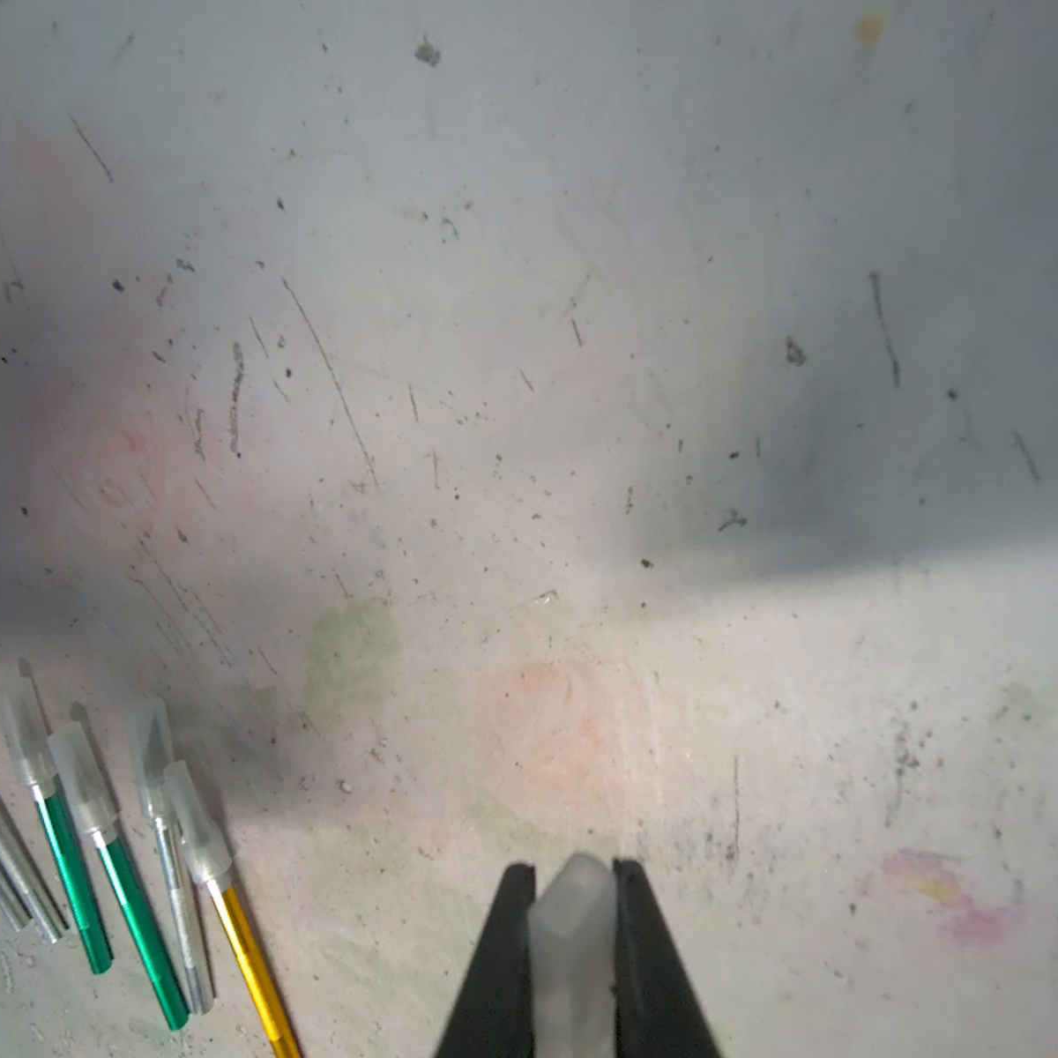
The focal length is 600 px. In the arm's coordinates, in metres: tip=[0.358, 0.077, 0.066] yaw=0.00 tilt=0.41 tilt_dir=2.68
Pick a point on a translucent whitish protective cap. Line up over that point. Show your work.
Translucent whitish protective cap: pixel (570, 935)
Where the gripper would land: (645, 708)
Error right in the picture ≈ 0.006 m (measured parallel to the ground, though from here the point appears left of the landing spot)
Error up in the picture ≈ 0.009 m (measured parallel to the ground, though from here the point appears below the landing spot)
Picture right, in the arm's axes = (cos(yaw), sin(yaw)) = (cos(0.00), sin(0.00)) = (1.000, 0.000)
Picture up, in the arm's axes = (-sin(yaw), cos(yaw)) = (0.000, 1.000)
Move = error right × picture right + error up × picture up = 0.006 × (1.000, 0.000) + 0.009 × (0.000, 1.000) = (0.006, 0.009) m
Goal = tip + move = (0.358, 0.077) + (0.006, 0.009) = (0.364, 0.086) m
Length of the move = √(0.006² + 0.009²) = 0.011 m
Lined up before the move (within 0.02 m)? 0.011 < 0.02, so yes
